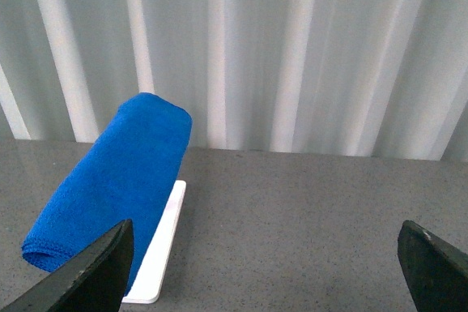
(1) Check the distance from my fingertips to the towel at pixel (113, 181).
Solution: 27.7 cm
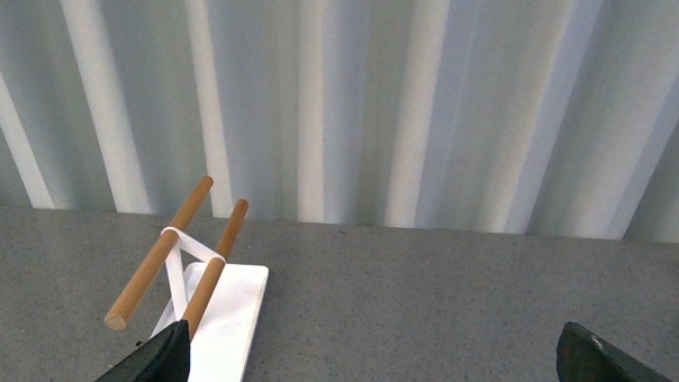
(2) Check the distance from my fingertips to the rack at pixel (200, 307).
Solution: 27.1 cm
